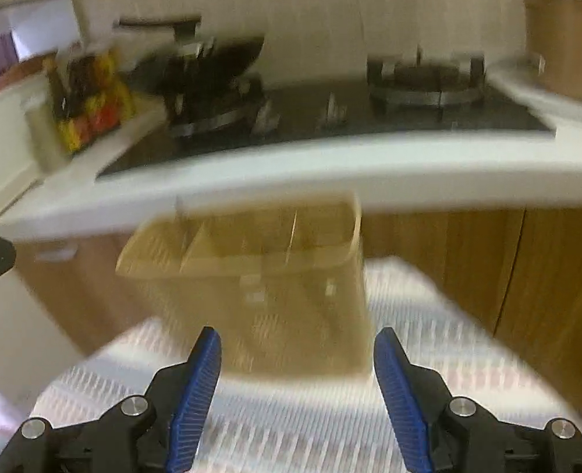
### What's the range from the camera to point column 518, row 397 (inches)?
9.1

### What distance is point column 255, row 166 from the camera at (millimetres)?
441

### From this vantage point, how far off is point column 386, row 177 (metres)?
0.372

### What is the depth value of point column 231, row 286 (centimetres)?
23.9

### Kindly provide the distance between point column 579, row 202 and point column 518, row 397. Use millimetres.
262

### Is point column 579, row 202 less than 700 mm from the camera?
Yep.

